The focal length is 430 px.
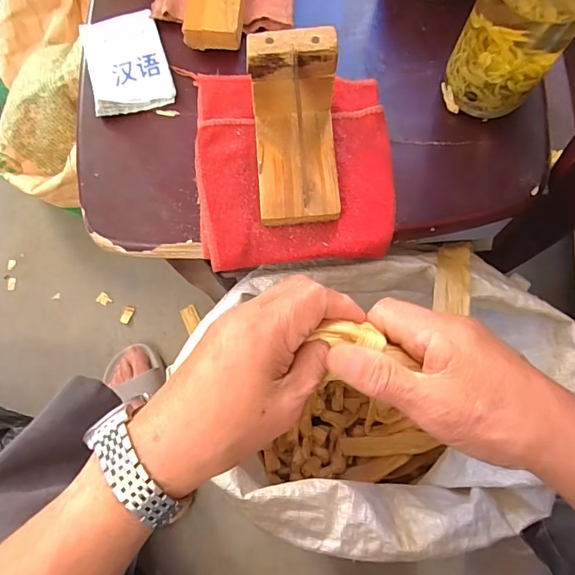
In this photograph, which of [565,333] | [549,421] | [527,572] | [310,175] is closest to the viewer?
[549,421]

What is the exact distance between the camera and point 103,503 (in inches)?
8.07

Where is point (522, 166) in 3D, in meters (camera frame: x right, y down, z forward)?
(0.188, -0.097, 0.348)

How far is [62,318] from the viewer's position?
2.576 ft

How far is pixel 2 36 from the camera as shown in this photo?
0.77 m

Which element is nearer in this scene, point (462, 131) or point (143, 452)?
point (143, 452)

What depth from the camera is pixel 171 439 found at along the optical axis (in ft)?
0.69

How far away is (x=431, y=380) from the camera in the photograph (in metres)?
0.23

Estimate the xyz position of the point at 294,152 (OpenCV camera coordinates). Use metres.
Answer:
(0.005, -0.104, 0.336)

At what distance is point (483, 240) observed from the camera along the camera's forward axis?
51.0 centimetres

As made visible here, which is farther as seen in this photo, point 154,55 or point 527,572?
point 527,572

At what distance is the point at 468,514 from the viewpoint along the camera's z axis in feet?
1.25

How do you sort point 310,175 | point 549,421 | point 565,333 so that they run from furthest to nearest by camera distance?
point 565,333, point 310,175, point 549,421

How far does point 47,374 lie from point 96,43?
0.59 m

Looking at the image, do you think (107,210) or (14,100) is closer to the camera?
(107,210)

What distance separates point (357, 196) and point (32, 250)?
28.50 inches

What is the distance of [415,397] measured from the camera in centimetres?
22.0

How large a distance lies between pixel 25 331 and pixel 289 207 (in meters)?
0.67

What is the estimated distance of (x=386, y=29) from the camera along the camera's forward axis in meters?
0.39

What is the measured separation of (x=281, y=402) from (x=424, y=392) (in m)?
0.07

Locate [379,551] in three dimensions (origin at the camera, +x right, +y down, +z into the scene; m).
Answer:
(0.078, 0.223, 0.367)

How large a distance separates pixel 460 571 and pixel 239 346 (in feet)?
2.18

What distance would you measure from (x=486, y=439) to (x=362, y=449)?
35.1cm
